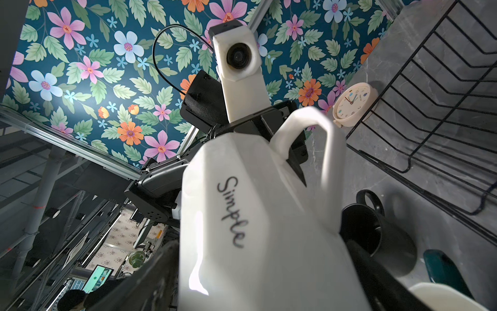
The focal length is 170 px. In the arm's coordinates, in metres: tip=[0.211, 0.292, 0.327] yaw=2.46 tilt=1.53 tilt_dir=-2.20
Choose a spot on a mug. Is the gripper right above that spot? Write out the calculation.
Mug: at (385, 241)
Spot straight below the gripper: below the picture
Offset right in the picture ≈ 0.002 m
Offset up in the picture ≈ 0.092 m
Picture right, in the arm's axes = (cos(yaw), sin(yaw)) = (cos(2.46), sin(2.46)) = (-0.777, 0.630)
Picture up, in the arm's axes = (-sin(yaw), cos(yaw)) = (-0.630, -0.777)
Move = offset right × picture right + offset up × picture up = 0.002 × (-0.777, 0.630) + 0.092 × (-0.630, -0.777) = (-0.060, -0.070) m
Target = tip + move = (0.211, 0.292) + (-0.060, -0.070) = (0.151, 0.222) m
Distance to move = √((-0.060)² + (-0.070)²) = 0.092 m
Lined up (within 0.02 m)? 0.092 ≥ 0.02, so no
